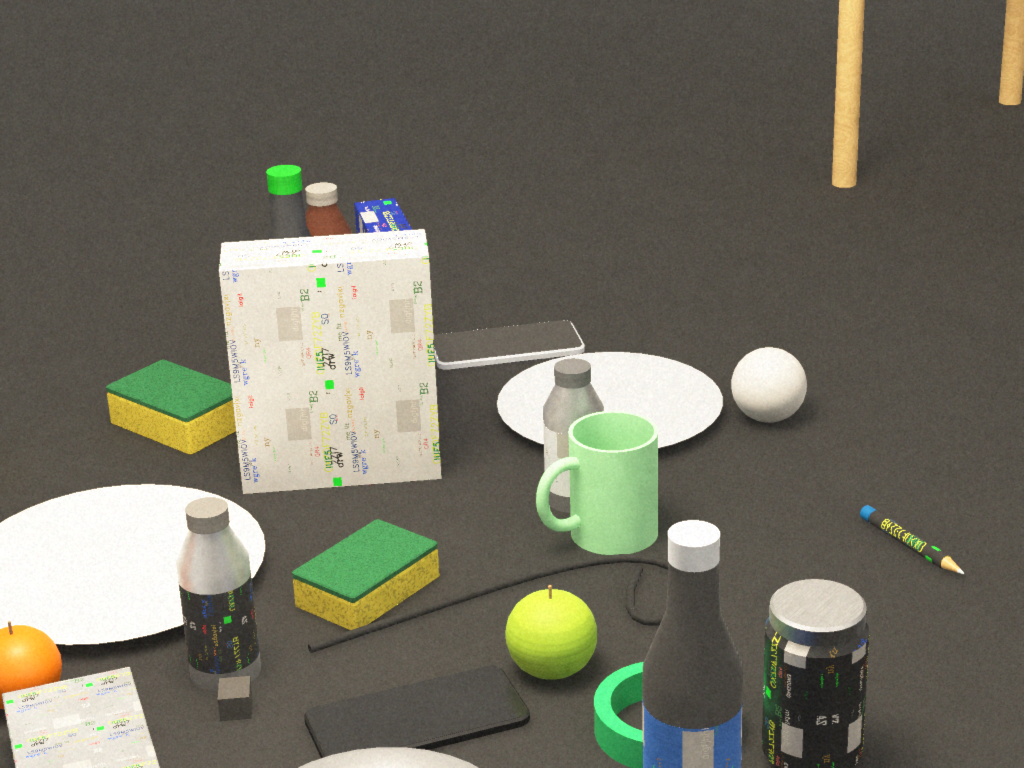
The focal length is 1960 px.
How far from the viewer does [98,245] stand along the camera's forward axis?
2194mm

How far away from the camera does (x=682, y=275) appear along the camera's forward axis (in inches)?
81.15

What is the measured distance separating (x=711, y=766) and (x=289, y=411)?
59.4 centimetres

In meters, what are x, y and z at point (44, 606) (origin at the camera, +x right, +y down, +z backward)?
(-0.360, 0.171, -1.511)

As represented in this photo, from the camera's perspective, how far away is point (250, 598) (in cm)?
139.6

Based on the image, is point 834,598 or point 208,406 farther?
point 208,406

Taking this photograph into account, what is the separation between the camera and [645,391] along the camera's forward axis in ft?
5.94

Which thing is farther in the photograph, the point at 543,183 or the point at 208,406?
the point at 543,183

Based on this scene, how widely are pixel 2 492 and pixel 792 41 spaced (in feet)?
5.00

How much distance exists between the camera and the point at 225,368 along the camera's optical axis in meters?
1.89

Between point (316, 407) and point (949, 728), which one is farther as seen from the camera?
point (316, 407)

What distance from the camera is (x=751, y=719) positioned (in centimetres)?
135.6

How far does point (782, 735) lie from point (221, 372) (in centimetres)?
79.3

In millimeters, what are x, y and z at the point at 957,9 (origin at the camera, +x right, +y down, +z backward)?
(667, -560, -2934)

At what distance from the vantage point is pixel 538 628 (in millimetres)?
1376

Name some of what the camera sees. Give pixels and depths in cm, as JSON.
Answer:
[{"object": "phone", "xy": [420, 714], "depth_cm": 136.1}]

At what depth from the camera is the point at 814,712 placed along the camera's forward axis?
1.26 meters

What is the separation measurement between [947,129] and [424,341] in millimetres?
1070
